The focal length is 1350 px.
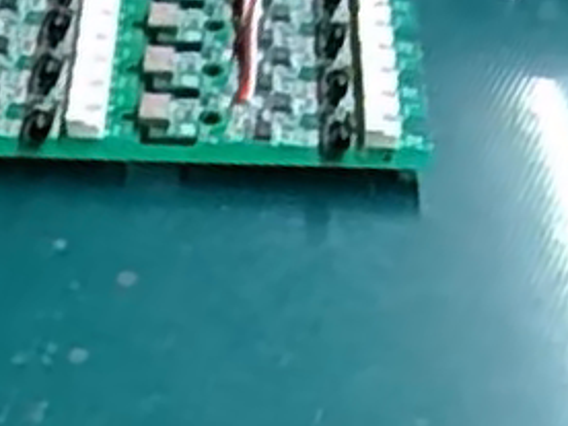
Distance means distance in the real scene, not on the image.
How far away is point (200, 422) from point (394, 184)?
0.235 ft

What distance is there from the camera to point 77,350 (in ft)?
0.86

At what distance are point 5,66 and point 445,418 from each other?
0.415 ft

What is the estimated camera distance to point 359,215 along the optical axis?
11.38 inches

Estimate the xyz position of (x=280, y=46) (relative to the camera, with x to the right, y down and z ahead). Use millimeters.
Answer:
(-1, -38, 311)

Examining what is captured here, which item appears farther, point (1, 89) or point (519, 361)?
point (1, 89)

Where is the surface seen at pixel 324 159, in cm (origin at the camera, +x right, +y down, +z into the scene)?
(0.9, -1.1, 28.9)

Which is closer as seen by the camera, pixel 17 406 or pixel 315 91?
pixel 17 406

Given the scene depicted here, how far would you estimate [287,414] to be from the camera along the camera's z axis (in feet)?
0.83

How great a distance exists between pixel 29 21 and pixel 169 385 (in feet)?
0.33

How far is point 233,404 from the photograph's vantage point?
0.25 meters

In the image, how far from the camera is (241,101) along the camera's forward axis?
297mm

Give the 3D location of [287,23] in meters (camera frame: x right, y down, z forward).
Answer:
(0.001, -0.044, 0.317)

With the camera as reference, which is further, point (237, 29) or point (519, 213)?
point (237, 29)

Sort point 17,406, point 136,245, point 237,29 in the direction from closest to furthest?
point 17,406, point 136,245, point 237,29

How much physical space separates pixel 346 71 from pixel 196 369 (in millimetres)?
81

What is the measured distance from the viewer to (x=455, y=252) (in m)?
0.28

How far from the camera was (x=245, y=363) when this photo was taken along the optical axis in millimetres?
262

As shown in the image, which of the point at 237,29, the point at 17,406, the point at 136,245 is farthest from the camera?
the point at 237,29

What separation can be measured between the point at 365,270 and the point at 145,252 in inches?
1.79

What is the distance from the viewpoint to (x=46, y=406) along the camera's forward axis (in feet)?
0.83

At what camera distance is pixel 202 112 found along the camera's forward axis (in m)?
0.30
